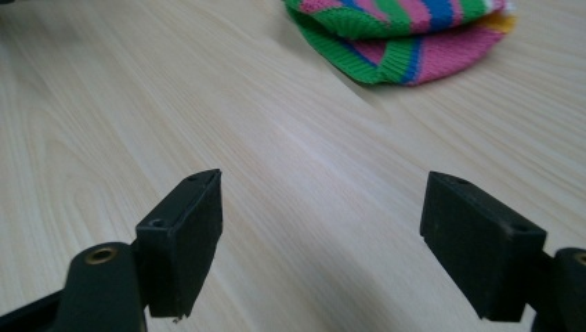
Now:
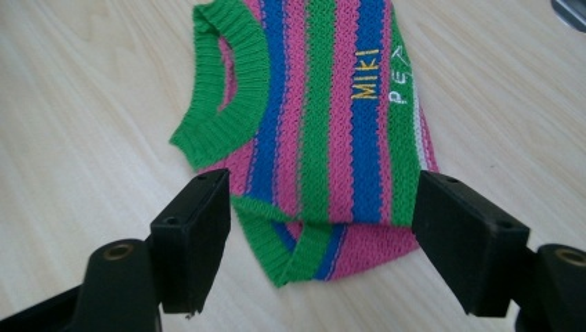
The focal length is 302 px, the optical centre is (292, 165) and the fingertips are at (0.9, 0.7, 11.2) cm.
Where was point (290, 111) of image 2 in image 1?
out of view
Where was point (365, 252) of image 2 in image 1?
[442, 61]
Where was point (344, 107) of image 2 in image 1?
out of view
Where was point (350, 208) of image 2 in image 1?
[426, 11]
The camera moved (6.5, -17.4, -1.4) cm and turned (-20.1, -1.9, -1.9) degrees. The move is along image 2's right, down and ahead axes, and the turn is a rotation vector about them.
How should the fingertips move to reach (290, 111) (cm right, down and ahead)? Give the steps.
Match in image 1: out of view, so can't triangulate
Depth by eye ≈ 18.1 cm
Right of the camera = (x - centre x) · depth / focal length = (290 - 292) · 18.1 / 302 = -0.1 cm
Down from the camera = (y - centre y) · depth / focal length = (111 - 165) · 18.1 / 302 = -3.2 cm
From the fingertips = (right, down, depth) - fingertips = (-0.1, -3.2, 18.1) - (0.9, 0.7, 11.2) = (-1.0, -3.9, 6.9) cm
Between the fingers? no
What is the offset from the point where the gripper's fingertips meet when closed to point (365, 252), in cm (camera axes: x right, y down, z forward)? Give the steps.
Match in image 1: (442, 61)
Lens distortion: small
With the camera's turn undone = (442, 61) rotated by (20.1, 1.9, 1.9) degrees = (495, -77)
Parallax in y = -77 - 252 = -329 px
Pixels from centre = -77 - 165 = -242 px
Depth = (focal length · move down - pixels from centre · move ahead) / parallax = (302 · (-17.4) - (-242) · (-1.4)) / (-329) = (-5254.8 - 338.8) / (-329) = -5593.6 / (-329) = 17.0 cm
Right of the camera = (x - centre x) · depth / focal length = (365 - 292) · 17.0 / 302 = 4.1 cm
Down from the camera = (y - centre y) · depth / focal length = (252 - 165) · 17.0 / 302 = 4.9 cm
From the fingertips = (right, down, depth) - fingertips = (4.1, 4.9, 17.0) - (0.9, 0.7, 11.2) = (3.2, 4.2, 5.8) cm
Between the fingers? no
